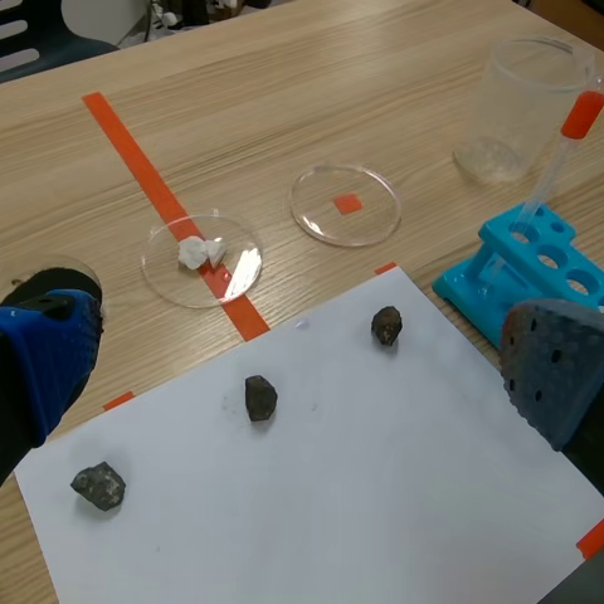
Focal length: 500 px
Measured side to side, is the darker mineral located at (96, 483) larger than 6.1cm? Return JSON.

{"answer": false}

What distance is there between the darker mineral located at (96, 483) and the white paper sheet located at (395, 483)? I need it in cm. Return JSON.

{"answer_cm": 16.7}

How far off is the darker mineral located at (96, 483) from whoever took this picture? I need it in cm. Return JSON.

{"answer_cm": 26.1}

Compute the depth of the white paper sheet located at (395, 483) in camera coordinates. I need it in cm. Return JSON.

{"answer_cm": 28.3}

